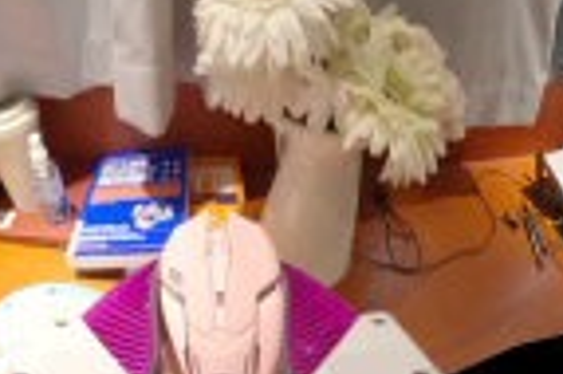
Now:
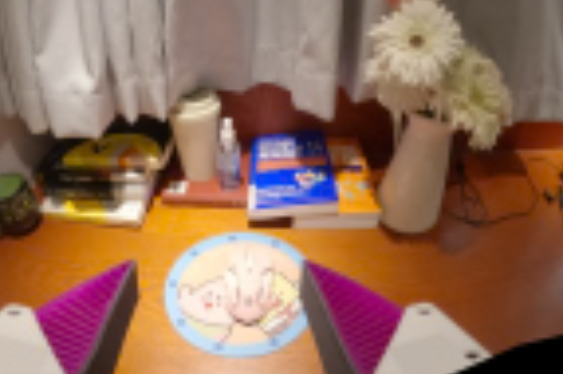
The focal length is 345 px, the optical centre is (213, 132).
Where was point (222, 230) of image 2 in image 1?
[42, 279]
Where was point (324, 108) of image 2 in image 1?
[144, 115]
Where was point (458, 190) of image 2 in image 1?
[380, 225]
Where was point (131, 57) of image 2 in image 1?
out of view
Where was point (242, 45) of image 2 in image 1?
[56, 34]
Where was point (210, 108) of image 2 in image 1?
[17, 120]
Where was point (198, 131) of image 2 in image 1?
[7, 150]
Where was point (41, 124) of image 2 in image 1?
out of view
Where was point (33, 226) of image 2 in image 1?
out of view
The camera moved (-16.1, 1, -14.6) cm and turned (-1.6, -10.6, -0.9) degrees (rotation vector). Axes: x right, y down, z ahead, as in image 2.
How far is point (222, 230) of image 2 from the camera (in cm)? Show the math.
Match in image 1: (42, 279)
Lens distortion: too large to triangulate
Depth by eye ≈ 55.7 cm
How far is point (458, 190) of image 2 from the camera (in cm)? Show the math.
Match in image 1: (380, 225)
Lens distortion: too large to triangulate
Depth by eye ≈ 55.3 cm
